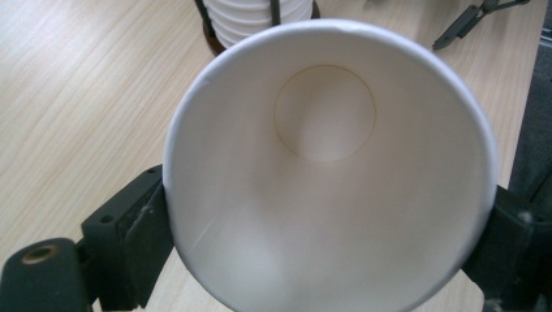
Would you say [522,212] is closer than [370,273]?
Yes

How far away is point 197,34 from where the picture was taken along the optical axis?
0.868 ft

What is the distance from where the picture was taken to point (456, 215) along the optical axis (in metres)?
0.076

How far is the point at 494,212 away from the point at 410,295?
0.105 feet

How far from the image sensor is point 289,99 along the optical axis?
0.409 feet

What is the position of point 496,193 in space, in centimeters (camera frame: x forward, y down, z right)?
(7.2, 1.0, 5.7)

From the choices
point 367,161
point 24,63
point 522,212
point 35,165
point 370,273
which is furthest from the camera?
point 24,63

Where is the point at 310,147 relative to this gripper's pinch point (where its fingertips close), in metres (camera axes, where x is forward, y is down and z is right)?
(0.021, -0.012, 0.007)

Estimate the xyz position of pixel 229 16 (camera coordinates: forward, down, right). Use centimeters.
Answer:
(20.1, -10.0, -3.3)

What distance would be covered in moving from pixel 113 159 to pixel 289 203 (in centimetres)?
17.6

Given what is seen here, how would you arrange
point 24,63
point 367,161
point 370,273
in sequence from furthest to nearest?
point 24,63, point 367,161, point 370,273

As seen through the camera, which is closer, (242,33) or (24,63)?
(242,33)

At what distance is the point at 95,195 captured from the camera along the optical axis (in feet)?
0.711

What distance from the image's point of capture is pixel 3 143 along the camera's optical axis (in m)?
0.229

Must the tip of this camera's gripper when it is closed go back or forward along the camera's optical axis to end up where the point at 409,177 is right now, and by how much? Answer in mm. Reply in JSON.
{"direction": "back", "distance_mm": 19}

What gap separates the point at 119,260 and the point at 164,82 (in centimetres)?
21.5

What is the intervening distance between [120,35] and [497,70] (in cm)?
34.9

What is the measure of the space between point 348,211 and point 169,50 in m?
0.229

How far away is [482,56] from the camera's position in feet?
0.845

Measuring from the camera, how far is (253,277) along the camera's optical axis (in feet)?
0.296

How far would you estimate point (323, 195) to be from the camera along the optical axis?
0.390 ft

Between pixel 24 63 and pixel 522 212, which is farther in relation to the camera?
pixel 24 63

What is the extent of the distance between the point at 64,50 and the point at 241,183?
0.263 metres

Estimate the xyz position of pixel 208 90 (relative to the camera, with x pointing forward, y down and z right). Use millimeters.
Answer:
(71, -17, -17)

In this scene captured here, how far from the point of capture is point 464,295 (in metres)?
0.196

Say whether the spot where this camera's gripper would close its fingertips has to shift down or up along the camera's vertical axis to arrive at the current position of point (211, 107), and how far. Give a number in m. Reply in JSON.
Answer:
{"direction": "up", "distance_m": 0.021}

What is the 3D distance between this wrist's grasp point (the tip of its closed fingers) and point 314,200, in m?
0.013
